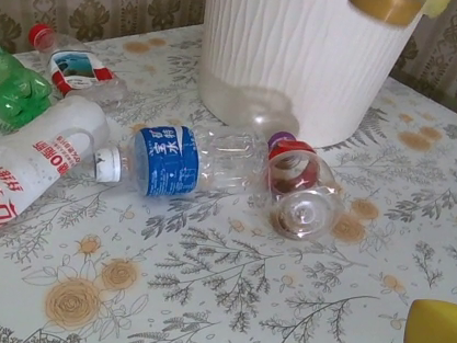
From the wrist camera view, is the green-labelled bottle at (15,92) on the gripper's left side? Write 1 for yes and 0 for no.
1
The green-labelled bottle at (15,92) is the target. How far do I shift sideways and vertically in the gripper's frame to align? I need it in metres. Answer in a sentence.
The alignment correction needed for the green-labelled bottle at (15,92) in the end effector's frame is 0.17 metres to the left and 0.05 metres down.
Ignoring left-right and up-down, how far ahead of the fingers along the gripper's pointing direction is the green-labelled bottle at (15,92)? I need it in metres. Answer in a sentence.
Only counting the approach direction, the green-labelled bottle at (15,92) is forward of the fingertip plane by 0.35 metres.
